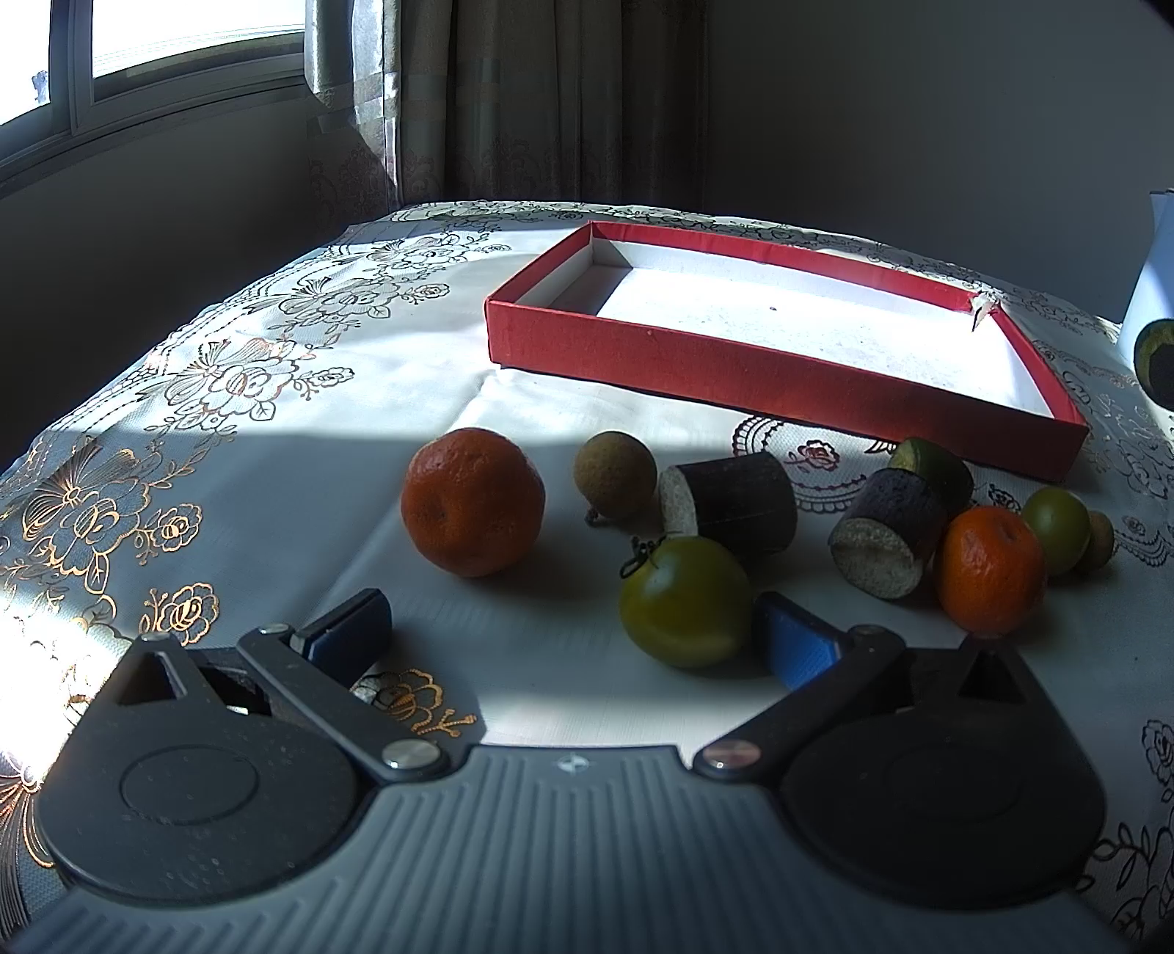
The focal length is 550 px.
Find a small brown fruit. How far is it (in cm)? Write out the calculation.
Pixel: (613, 465)
Edges: (601, 433), (630, 516)
Size in pixels = √((630 − 601)² + (516 − 433)²) = 88 px
Actual size ≈ 2.9 cm
Depth = focal length × actual size / size in pixels = 550 × 2.9 / 88 = 18.1 cm
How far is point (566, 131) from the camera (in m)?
0.798
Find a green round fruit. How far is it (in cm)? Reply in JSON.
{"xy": [687, 607], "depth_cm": 12.7}
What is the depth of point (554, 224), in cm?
50.3
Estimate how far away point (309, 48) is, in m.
0.541
